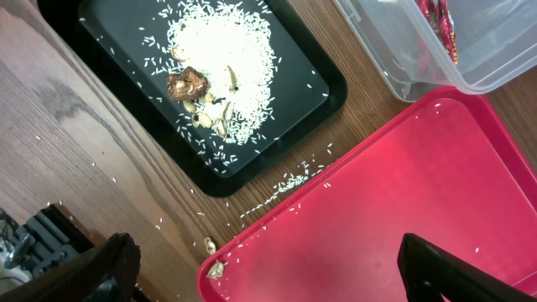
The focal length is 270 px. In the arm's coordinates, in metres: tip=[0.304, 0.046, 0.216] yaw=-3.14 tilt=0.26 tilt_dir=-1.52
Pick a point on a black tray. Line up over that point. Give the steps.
Black tray: at (112, 19)
Spot straight below the gripper: (270, 142)
Gap right in the picture: about -0.173 m
Gap up in the picture: about 0.132 m
Picture right, in the arm's axes = (cos(yaw), sin(yaw)) = (cos(-3.14), sin(-3.14)) = (-1.000, -0.002)
Picture up, in the arm's axes = (-sin(yaw), cos(yaw)) = (0.002, -1.000)
Move = gap right * picture right + gap up * picture up = -0.173 * (-1.000, -0.002) + 0.132 * (0.002, -1.000) = (0.173, -0.132) m
Target = tip + move = (0.304, 0.046) + (0.173, -0.132) = (0.477, -0.086) m
Distance to move = sqrt(0.173^2 + (-0.132)^2) = 0.218 m
Lined up already (within 0.02 m)? 0.218 >= 0.02, so no
